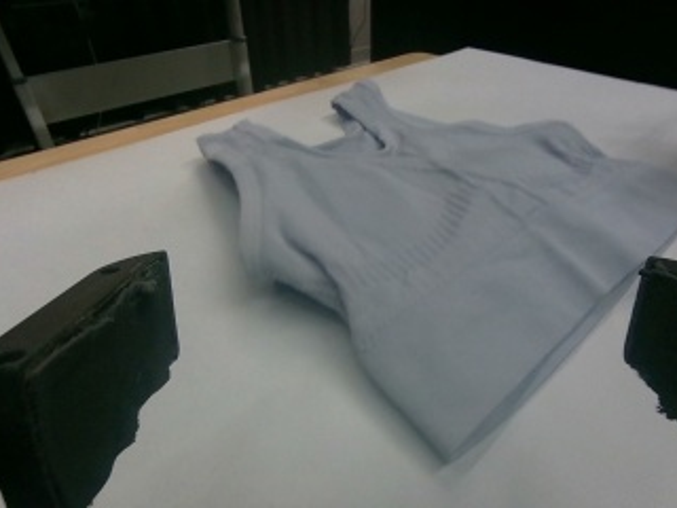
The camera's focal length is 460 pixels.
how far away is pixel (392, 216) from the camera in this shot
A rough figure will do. 10 in
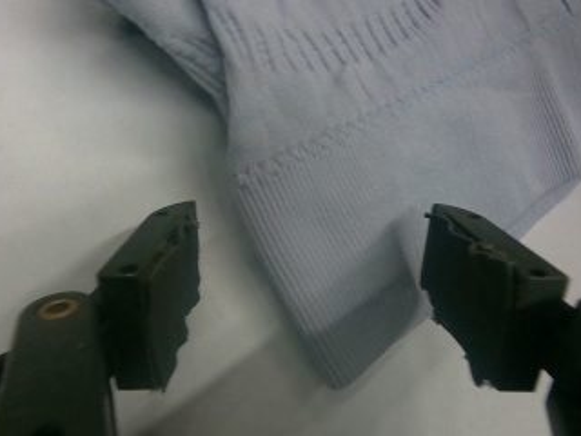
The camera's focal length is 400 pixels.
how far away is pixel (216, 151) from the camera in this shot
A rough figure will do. 5 in
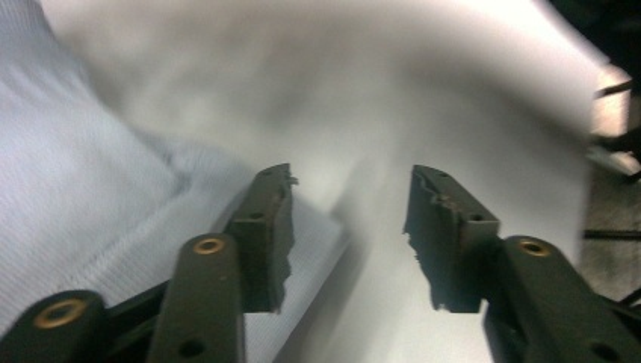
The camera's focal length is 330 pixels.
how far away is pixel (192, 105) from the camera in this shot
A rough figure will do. 6 in
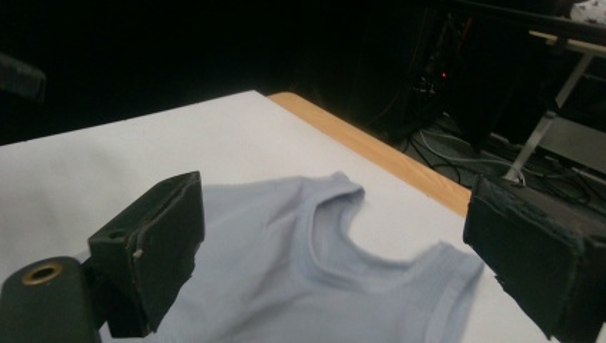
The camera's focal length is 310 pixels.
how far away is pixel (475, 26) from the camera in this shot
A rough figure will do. 68 in
